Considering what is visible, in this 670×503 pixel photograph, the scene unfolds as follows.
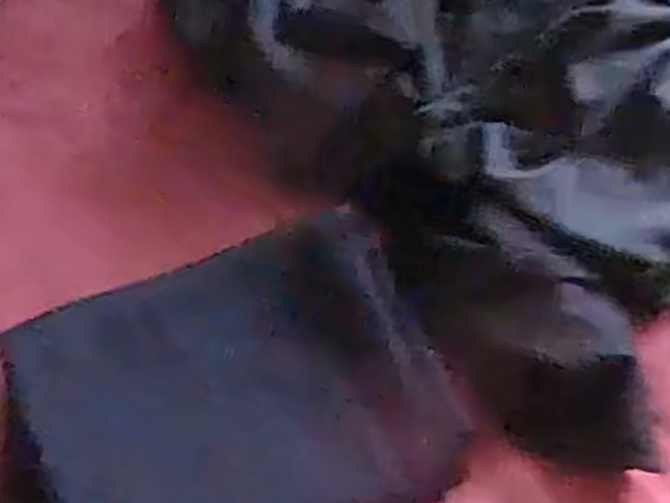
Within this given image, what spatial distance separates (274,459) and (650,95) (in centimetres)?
42.7

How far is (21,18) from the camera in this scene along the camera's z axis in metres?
0.847

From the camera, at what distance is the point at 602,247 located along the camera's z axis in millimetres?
636

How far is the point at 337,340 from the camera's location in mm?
636

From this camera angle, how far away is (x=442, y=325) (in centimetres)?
63.7

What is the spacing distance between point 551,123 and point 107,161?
39.9cm

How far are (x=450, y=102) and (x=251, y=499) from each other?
349mm

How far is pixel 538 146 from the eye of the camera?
2.202ft

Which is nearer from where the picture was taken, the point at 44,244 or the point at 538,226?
the point at 538,226

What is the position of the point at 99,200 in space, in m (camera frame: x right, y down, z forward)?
(-0.202, -0.045, 0.742)

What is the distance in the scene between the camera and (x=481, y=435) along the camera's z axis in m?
0.615

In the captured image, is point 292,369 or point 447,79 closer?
point 292,369

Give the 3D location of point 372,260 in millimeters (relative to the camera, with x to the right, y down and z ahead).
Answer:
(31, 6, 647)

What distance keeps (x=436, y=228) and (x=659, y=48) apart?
267 millimetres

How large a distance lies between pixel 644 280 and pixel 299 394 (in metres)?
0.284

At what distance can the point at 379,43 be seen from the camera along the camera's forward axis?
72.4cm

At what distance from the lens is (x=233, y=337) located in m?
0.642

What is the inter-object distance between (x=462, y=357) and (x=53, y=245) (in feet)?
1.160

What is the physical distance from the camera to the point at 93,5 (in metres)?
0.841

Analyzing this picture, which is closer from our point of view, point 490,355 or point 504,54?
point 490,355

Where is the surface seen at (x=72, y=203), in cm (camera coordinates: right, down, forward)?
(-22.5, -4.3, 74.4)
